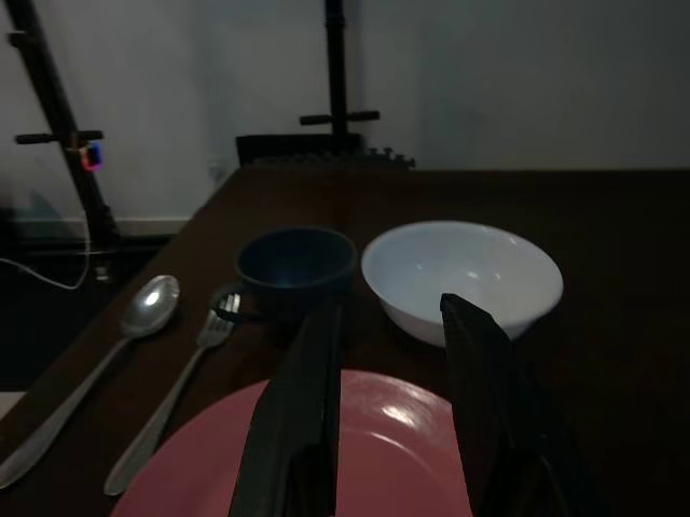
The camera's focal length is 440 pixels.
Estimate the distance between the camera and the point at (509,254). Give it in centimetres. Digits only.
40.3

depth of the bowl near (463,275)
Give it in centimetres. Digits only.
40.6

Am I right that the point at (169,502) is closer to the camera than the point at (145,388), or not?
Yes.

I'm wondering how far the point at (471,462) is from the point at (509,254). Give it in centimetres. Digits only.
35.1

What's the spatial distance between the point at (169,502) and the bowl near (463,275) in centimetres? Digits only.
28.7

i need the depth for the point at (386,281)
Give it in centimetres. Digits only.
38.8

Tell me how far into the scene the point at (471,462) sits, measured from the camera. Give it in centimetres. Digits only.
7.7

Please report the distance between the lens and the point at (334,312). Give it in centimetres. Digits only.
9.5

